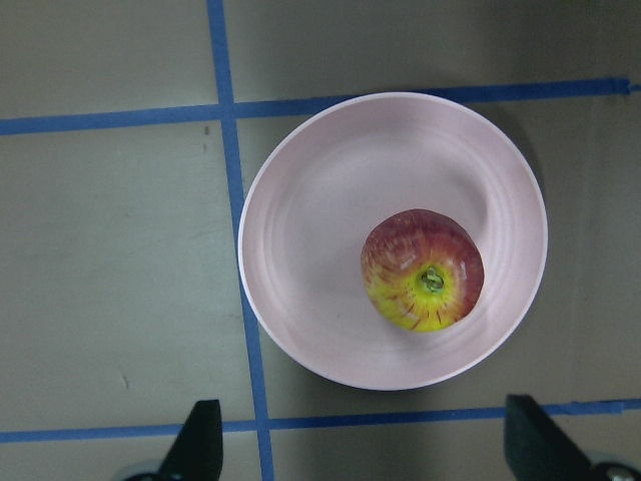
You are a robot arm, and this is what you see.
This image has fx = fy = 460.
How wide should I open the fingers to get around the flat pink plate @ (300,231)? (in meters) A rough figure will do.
Something like 0.20 meters.
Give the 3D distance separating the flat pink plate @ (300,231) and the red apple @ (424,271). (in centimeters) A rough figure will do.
The distance is about 10 centimeters.
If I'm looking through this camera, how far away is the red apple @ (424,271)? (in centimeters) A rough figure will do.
The camera is 26 centimeters from the red apple @ (424,271).
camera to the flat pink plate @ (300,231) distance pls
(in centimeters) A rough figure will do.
32 centimeters from the camera.
